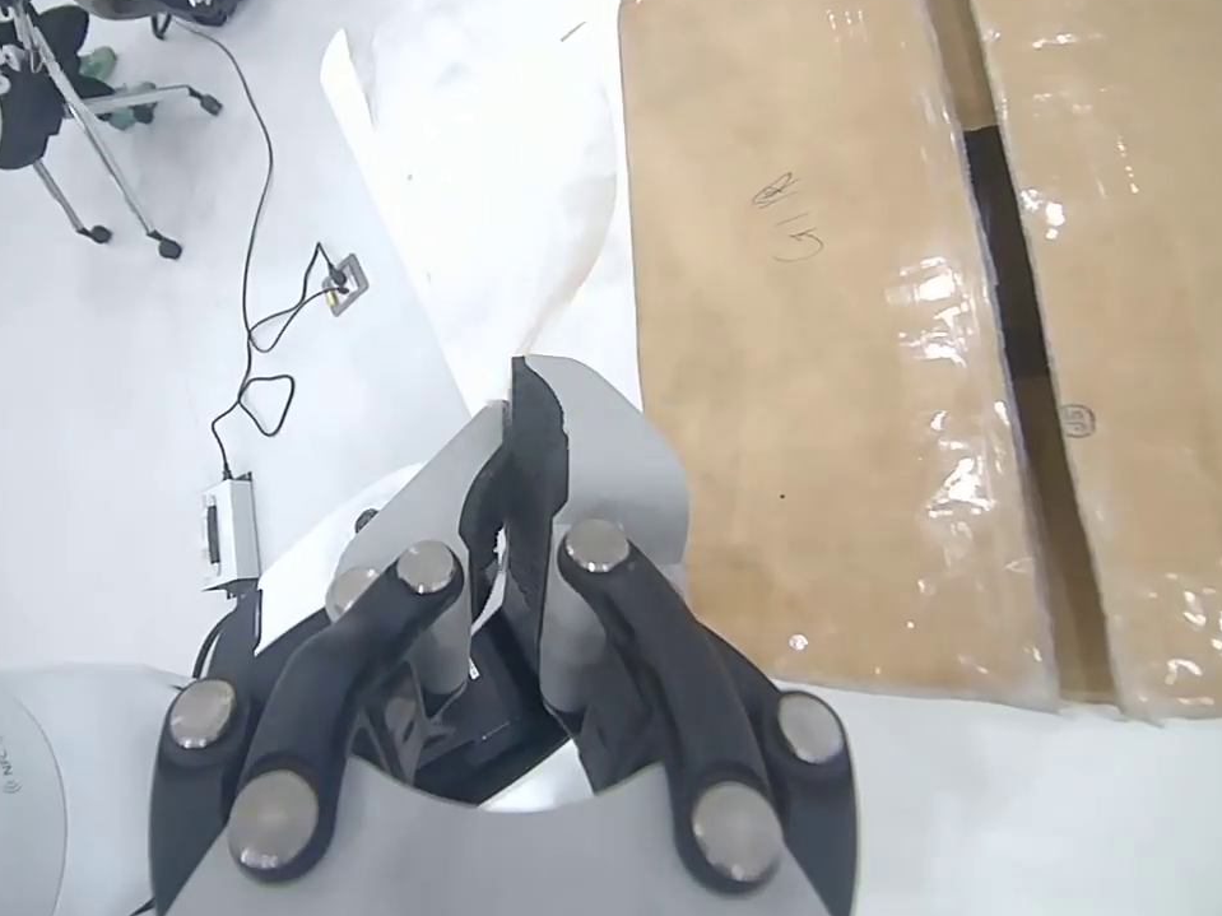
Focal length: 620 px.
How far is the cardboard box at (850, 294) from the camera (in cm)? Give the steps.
True size ≈ 11.8 cm
Edge pixels: (638, 334), (985, 270)
Size in the image = √((985 - 638)² + (334 - 270)²) = 353 px
Distance = focal length × true size / size in the image = 620 × 11.8 / 353 = 20.7 cm
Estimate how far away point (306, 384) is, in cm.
145.3
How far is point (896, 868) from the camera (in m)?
0.30
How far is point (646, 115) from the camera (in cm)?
26.4
